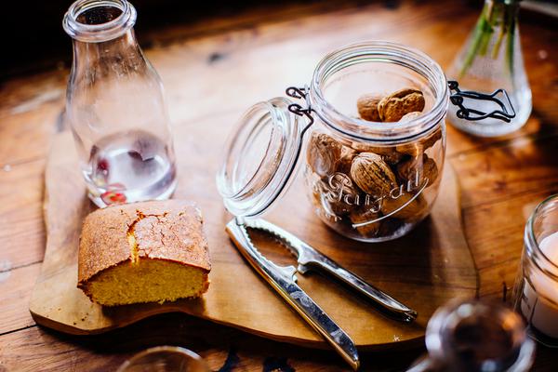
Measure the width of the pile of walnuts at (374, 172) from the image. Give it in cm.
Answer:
Approximately 10.1 cm.
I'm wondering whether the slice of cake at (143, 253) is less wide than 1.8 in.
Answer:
No.
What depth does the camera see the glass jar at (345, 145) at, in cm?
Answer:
Approximately 70.7 cm.
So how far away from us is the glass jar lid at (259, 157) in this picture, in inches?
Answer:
Approximately 30.3 in.
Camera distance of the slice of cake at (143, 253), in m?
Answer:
Approximately 0.682 m.
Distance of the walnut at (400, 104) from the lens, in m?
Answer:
Approximately 0.709 m.
